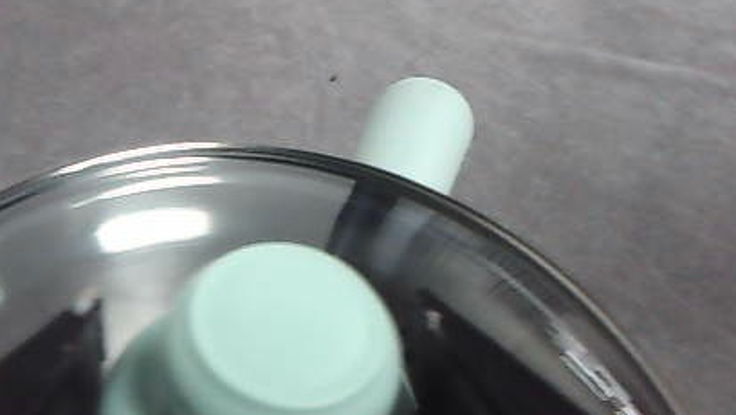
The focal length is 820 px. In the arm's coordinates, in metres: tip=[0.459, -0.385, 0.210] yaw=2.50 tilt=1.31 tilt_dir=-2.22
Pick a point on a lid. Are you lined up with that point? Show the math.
Lid: pixel (116, 230)
Where the gripper would land if lowered straight down: (262, 320)
Offset right in the picture: about -0.028 m
Offset up in the picture: about 0.038 m
Picture right, in the arm's axes = (cos(yaw), sin(yaw)) = (cos(2.50), sin(2.50)) = (-0.801, 0.598)
Picture up, in the arm's axes = (-sin(yaw), cos(yaw)) = (-0.598, -0.801)
Move = offset right * picture right + offset up * picture up = -0.028 * (-0.801, 0.598) + 0.038 * (-0.598, -0.801) = (0.000, -0.047) m
New position = tip + move = (0.459, -0.385) + (0.000, -0.047) = (0.459, -0.432) m
Length of the move = sqrt(0.000^2 + (-0.047)^2) = 0.047 m
Lined up (within 0.02 m)? 0.047 >= 0.02, so no
